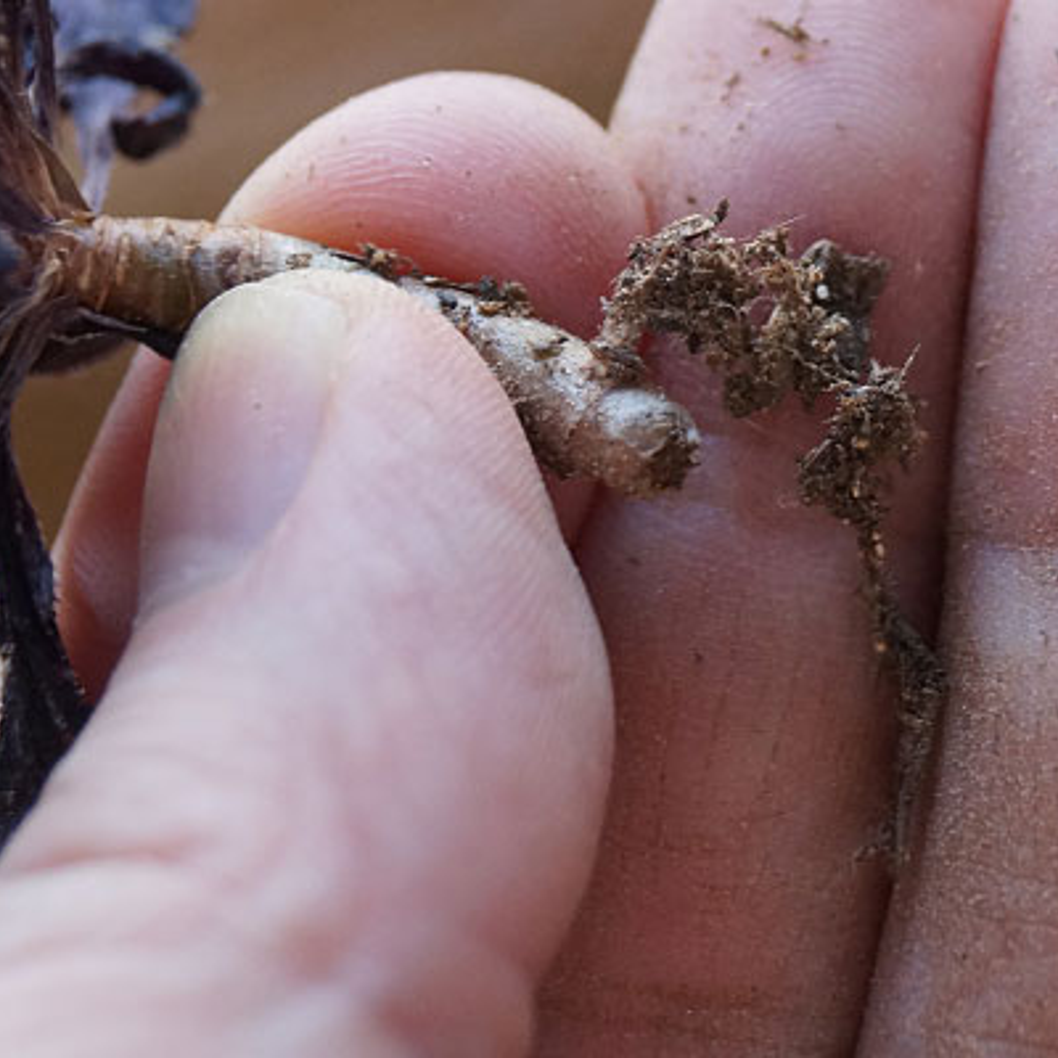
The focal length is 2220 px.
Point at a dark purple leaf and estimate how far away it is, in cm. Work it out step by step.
Pixel: (25, 654)
Opposite edges: (3, 432), (3, 845)
Apparent size = 845 - 432 = 413 px
True size ≈ 1.7 cm
Distance = focal length · true size / apparent size = 2220 · 1.7 / 413 = 9.1 cm
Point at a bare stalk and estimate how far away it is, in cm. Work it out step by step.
Pixel: (495, 318)
Opposite edges: (62, 223), (696, 435)
Apparent size = √((696 - 62)² + (435 - 223)²) = 669 px
True size ≈ 2.9 cm
Distance = focal length · true size / apparent size = 2220 · 2.9 / 669 = 9.6 cm
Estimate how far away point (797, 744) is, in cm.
10.5
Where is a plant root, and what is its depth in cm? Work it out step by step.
Pixel: (808, 363)
Opposite edges: (712, 215), (908, 850)
Apparent size = √((908 - 712)² + (850 - 215)²) = 665 px
True size ≈ 2.9 cm
Distance = focal length · true size / apparent size = 2220 · 2.9 / 665 = 9.7 cm
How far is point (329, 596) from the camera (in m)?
0.083
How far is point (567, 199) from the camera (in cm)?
10.6
